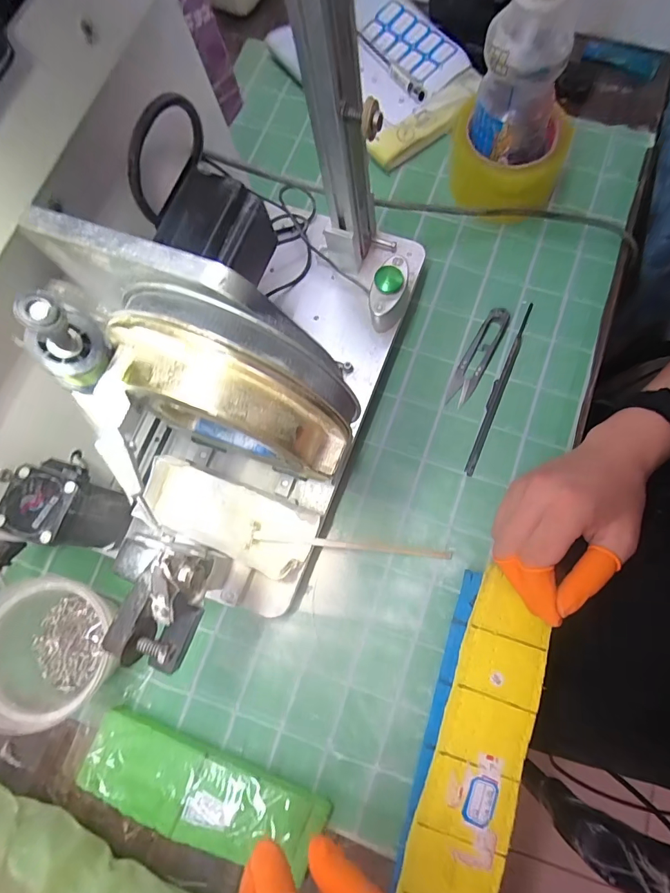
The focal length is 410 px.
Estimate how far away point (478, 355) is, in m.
0.365
